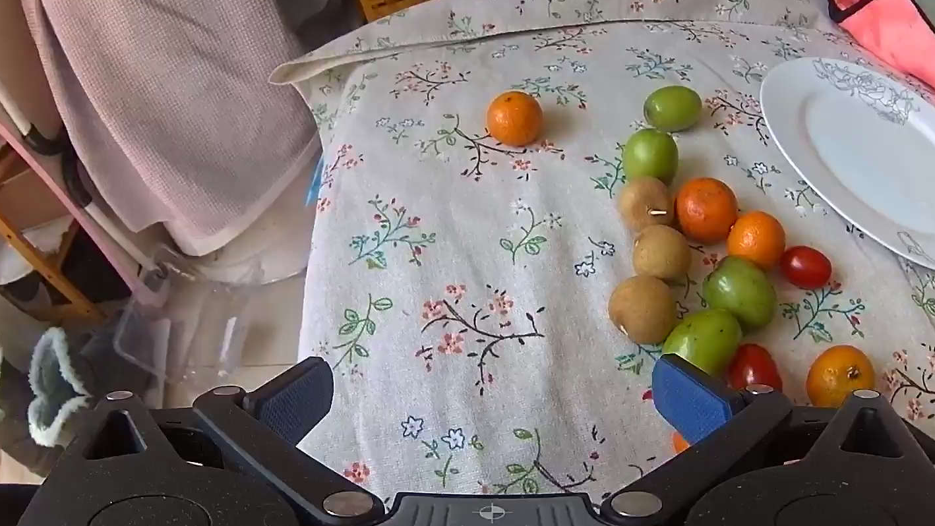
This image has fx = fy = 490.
The straight-line distance between the brownish fruit @ (641, 308) and the white plate @ (875, 150) is 228 mm.
In reality, the brownish fruit @ (641, 308) is 29 mm wide.
Along the camera's viewing axis, the white plate is 257 mm out.
